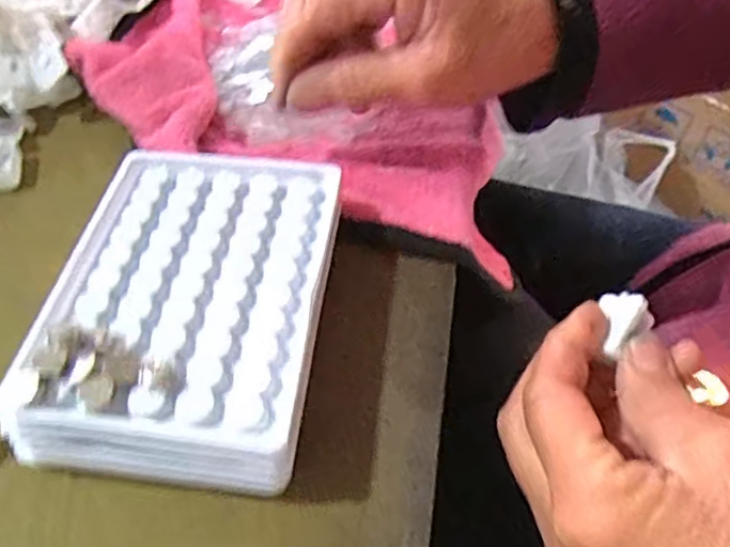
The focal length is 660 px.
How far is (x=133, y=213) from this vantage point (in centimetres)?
25.8

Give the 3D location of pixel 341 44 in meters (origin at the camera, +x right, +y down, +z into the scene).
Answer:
(-0.010, -0.098, 0.279)

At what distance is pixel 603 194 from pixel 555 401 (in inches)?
37.93

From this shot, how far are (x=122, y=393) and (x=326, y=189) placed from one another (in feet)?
0.389

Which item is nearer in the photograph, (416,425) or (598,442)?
(598,442)

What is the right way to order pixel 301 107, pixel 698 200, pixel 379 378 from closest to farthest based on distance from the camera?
1. pixel 379 378
2. pixel 301 107
3. pixel 698 200

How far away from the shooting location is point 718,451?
7.88 inches

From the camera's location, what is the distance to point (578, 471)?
0.206 m

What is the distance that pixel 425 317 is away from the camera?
0.269 meters

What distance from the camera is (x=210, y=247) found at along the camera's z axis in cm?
24.9

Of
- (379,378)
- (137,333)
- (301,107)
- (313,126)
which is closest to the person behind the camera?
(137,333)

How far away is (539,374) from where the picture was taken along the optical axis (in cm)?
23.8

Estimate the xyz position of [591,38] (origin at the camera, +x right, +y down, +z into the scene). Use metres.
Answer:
(0.098, -0.102, 0.291)

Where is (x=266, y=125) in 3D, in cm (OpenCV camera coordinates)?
(-5.2, -7.8, 34.4)

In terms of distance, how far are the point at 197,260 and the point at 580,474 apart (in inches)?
5.97

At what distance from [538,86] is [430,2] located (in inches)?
2.67

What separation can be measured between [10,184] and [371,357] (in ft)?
0.655

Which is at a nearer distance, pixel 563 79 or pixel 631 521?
pixel 631 521

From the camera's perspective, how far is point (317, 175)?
0.276m

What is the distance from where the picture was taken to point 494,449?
44.3 cm

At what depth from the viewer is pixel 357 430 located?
0.231 m

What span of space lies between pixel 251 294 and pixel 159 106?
139 millimetres

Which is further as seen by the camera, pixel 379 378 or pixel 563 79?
pixel 563 79
